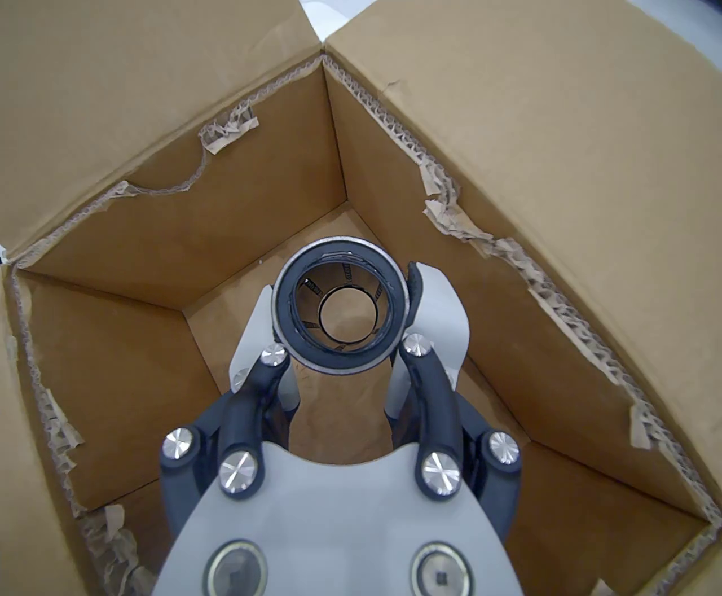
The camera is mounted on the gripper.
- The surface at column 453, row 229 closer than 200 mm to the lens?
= yes
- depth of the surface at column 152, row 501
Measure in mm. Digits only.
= 138
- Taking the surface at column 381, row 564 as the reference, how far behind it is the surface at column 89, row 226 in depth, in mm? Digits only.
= 106
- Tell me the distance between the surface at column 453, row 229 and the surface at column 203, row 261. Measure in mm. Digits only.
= 211
